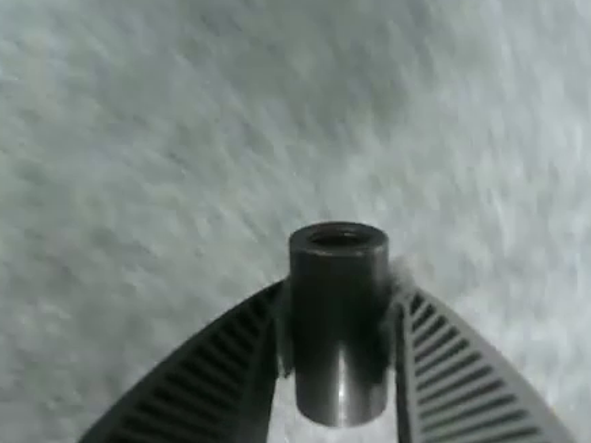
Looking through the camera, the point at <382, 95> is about 18.5 cm away.
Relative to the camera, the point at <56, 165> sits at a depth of 16.7 cm.
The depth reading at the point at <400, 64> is 18.6 cm.
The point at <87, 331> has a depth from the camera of 17.1 cm.
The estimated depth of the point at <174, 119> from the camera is 17.3 cm.
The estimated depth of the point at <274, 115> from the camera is 17.8 cm.
